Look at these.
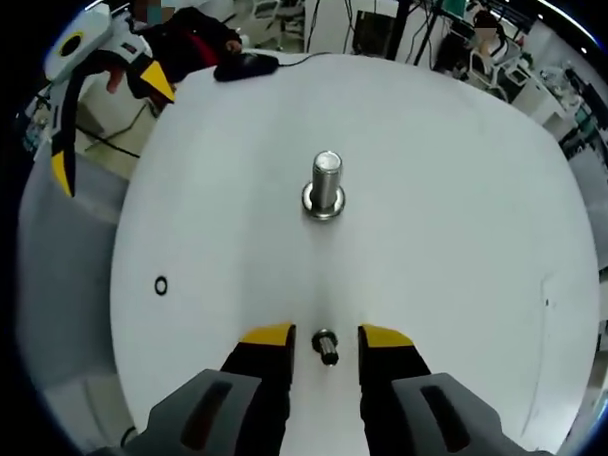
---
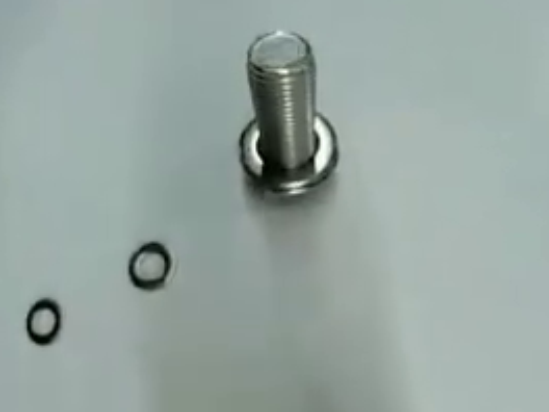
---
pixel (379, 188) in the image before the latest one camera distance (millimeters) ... 194
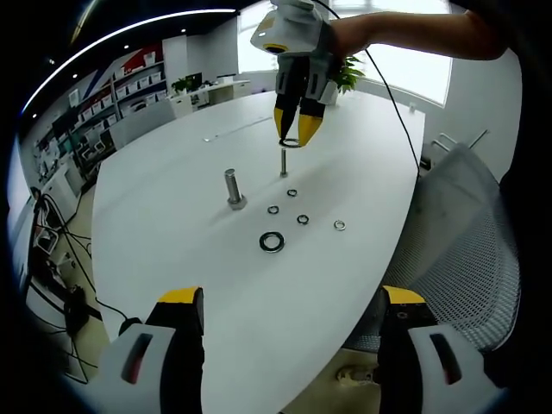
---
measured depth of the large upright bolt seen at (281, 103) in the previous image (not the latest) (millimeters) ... 125
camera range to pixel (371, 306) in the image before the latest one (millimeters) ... 149
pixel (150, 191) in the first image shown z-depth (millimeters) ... 204
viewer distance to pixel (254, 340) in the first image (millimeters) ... 85
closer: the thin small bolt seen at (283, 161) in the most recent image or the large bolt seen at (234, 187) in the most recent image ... large bolt
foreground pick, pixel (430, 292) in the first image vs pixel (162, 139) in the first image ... pixel (430, 292) in the first image
